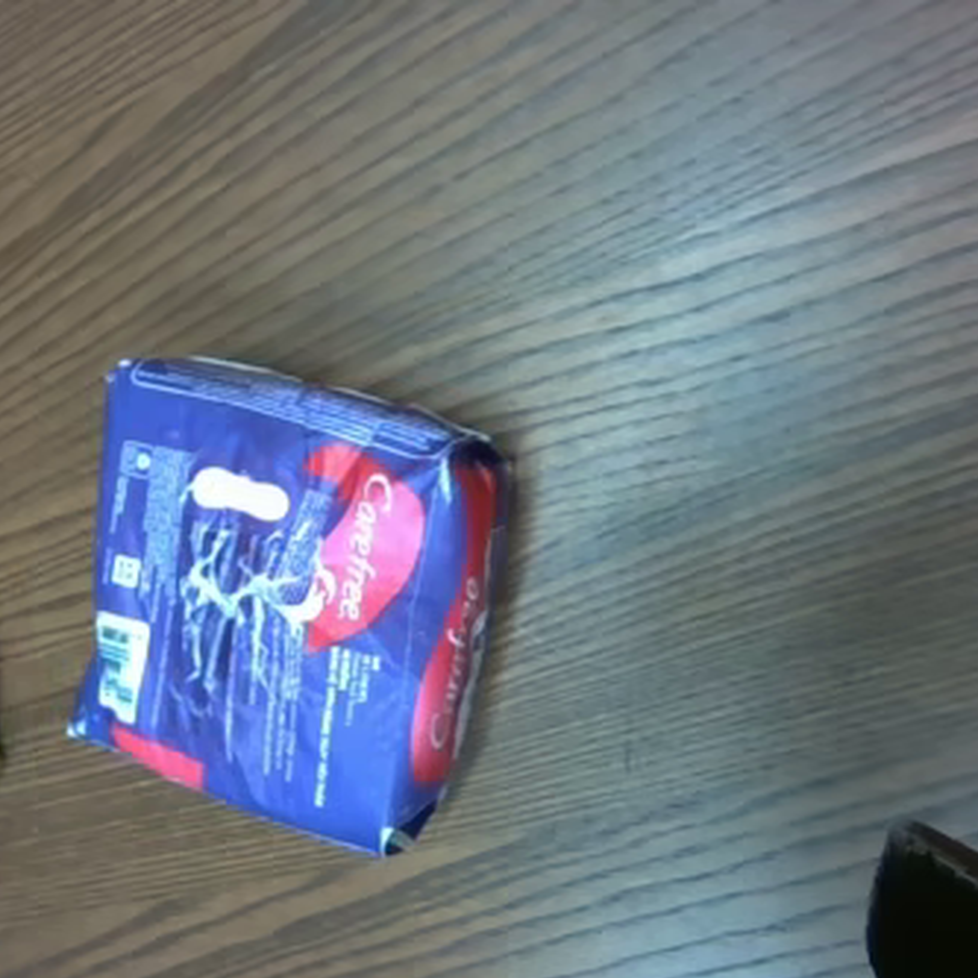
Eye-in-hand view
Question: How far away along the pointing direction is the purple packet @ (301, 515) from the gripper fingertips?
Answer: 17.1 centimeters in the pointing direction.

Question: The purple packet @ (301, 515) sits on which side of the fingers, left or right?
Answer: Left for the purple packet @ (301, 515).

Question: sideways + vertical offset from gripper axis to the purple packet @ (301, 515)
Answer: Go 3.0 centimeters left and 3.7 centimeters down.

